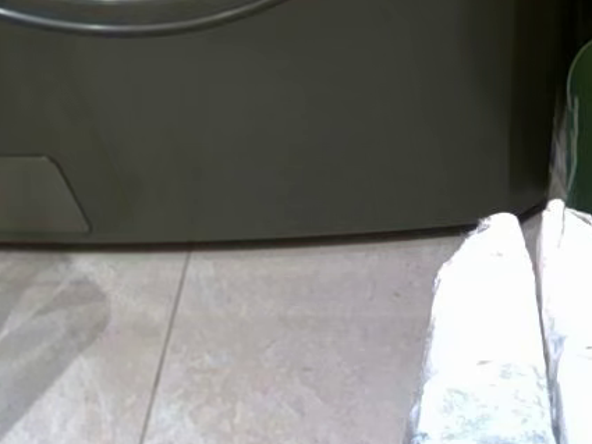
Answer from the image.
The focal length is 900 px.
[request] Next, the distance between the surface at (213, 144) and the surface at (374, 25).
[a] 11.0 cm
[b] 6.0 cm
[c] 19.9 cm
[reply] [c] 19.9 cm
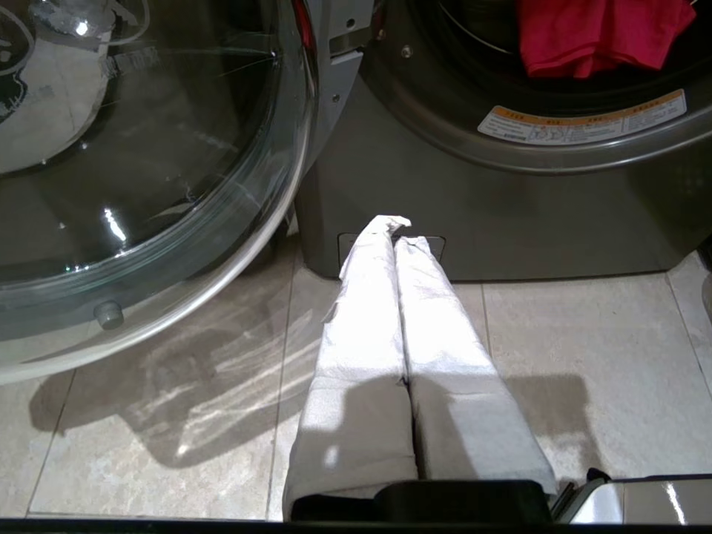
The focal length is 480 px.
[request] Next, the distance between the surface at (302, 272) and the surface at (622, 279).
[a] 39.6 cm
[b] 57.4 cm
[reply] [b] 57.4 cm
